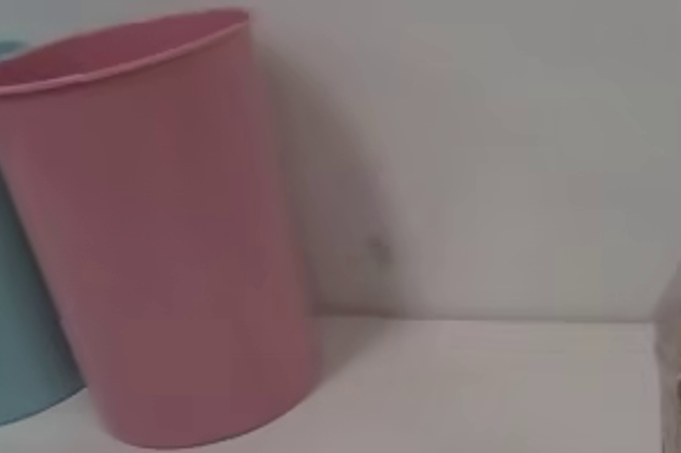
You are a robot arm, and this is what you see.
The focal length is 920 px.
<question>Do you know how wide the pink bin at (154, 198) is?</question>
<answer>~138 mm</answer>
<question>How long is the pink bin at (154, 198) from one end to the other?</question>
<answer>~262 mm</answer>
